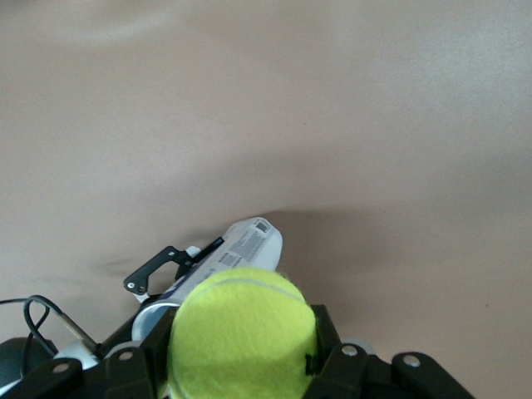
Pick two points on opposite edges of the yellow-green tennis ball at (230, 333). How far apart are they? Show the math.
Physical span ≈ 5.4 cm
Opposite edges: (171, 333), (315, 333)
Span in the image = 315 - 171 = 144 px
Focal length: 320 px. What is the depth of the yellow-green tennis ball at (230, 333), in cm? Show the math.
Depth = focal length × physical span / span in the image = 320 × 5.4 / 144 = 12.0 cm
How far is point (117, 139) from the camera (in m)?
0.451
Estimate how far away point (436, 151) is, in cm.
35.6
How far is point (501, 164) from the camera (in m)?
0.342
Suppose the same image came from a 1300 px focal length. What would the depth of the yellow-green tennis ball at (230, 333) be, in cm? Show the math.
Depth = focal length × physical span / span in the image = 1300 × 5.4 / 144 = 48.8 cm
